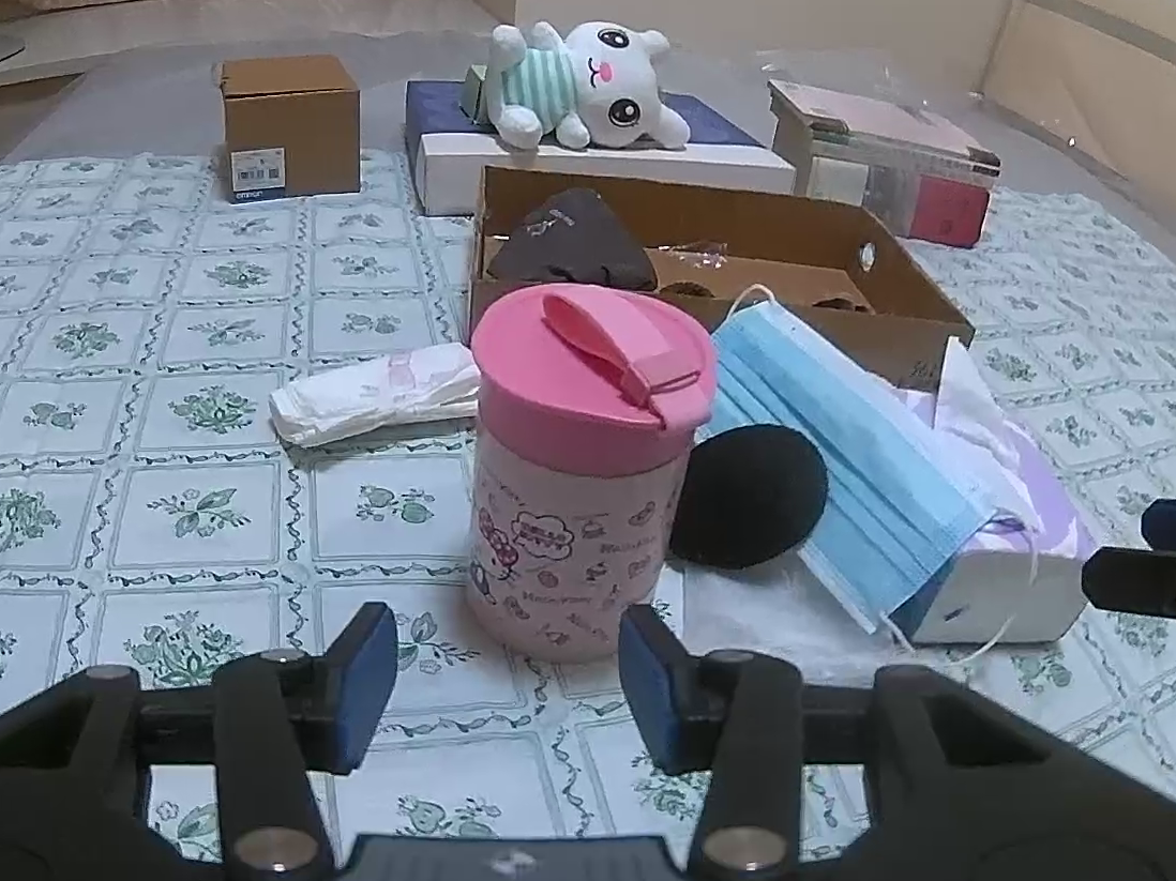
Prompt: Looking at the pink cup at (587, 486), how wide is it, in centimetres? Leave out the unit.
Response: 8.0

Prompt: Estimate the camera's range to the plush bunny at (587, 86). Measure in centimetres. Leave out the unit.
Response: 66.0

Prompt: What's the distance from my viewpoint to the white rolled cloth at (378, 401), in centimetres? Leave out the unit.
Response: 42.6

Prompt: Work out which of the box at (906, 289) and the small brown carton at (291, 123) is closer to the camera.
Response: box

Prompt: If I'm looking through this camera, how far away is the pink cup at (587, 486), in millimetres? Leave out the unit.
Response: 278

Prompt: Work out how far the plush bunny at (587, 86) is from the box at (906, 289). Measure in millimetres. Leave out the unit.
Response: 324

